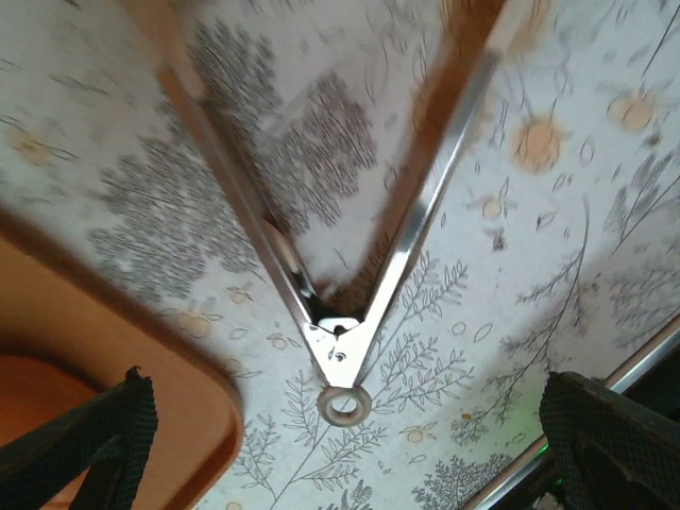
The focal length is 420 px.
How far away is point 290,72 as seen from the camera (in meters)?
0.155

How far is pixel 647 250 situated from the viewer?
17.4cm

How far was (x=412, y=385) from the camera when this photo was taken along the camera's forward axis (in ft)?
0.640

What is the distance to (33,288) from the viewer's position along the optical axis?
0.583ft

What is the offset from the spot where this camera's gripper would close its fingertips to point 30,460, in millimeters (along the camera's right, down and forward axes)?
(-48, -2, -35)

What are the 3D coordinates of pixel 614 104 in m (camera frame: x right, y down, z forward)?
(0.105, -0.059, 0.157)

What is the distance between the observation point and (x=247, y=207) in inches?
6.06

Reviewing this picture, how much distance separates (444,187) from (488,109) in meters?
0.033

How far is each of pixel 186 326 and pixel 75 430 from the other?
0.119 metres

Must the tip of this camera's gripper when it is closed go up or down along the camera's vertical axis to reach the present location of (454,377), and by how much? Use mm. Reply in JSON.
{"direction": "down", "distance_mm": 24}

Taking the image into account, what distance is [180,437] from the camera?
0.201 metres

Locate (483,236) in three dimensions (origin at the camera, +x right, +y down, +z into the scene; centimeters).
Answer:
(6.0, -0.9, 17.3)

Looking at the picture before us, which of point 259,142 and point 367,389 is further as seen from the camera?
point 367,389

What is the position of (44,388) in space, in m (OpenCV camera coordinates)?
(-0.122, 0.053, 0.168)

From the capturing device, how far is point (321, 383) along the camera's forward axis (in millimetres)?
196

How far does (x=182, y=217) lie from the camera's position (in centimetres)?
17.2

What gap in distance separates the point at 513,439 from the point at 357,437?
78 millimetres

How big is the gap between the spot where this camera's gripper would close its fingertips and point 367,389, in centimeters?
10.5

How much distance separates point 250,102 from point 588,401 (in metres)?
0.144

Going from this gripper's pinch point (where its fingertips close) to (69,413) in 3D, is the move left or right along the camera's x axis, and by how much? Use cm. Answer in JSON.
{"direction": "left", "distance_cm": 5.1}

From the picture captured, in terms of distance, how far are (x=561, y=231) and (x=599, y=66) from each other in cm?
6.3

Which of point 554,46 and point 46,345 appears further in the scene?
point 46,345

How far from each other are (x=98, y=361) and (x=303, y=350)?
9.4cm

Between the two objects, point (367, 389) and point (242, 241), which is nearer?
point (242, 241)

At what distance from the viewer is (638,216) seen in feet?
0.557
